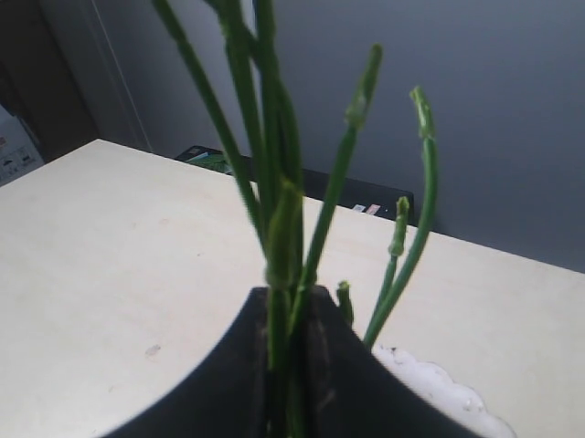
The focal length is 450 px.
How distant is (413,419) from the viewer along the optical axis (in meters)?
0.063

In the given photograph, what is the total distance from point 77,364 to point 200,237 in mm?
182

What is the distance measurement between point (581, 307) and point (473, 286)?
0.084 meters

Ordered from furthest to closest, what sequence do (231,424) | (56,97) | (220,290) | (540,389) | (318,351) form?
(56,97)
(220,290)
(540,389)
(318,351)
(231,424)

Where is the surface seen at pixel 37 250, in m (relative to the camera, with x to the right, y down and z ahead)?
(-0.321, 0.062, 0.573)

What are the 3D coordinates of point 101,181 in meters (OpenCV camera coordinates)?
(-0.294, -0.032, 0.704)

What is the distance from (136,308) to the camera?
447 mm

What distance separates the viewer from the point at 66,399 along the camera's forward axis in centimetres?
37.0

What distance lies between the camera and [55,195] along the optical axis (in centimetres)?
69.2

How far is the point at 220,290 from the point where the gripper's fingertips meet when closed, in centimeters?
33.9

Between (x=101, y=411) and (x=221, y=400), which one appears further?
(x=101, y=411)

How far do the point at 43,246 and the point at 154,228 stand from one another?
0.478 ft

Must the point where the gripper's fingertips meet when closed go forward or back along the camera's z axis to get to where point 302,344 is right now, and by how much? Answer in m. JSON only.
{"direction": "back", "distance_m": 0.030}

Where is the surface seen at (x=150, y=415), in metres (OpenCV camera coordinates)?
(-0.020, 0.030, 0.064)

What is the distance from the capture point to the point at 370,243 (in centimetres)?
49.3

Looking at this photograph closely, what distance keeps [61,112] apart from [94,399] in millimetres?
2123

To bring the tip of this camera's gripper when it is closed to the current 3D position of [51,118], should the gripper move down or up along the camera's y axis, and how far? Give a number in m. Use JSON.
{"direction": "up", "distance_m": 0.427}

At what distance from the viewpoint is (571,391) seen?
31.9cm

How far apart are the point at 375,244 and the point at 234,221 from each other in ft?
0.558

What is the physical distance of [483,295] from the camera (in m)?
0.407

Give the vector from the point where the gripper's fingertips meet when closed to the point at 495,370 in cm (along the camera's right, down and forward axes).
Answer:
(15.5, 9.6, 22.2)

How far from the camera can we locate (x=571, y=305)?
1.247 feet

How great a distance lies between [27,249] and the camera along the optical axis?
0.577 m

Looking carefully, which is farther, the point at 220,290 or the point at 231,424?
the point at 220,290

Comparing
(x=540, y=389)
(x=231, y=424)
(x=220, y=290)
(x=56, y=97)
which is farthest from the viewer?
(x=56, y=97)

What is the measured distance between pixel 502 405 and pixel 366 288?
152 mm

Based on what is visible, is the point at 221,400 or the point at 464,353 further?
the point at 464,353
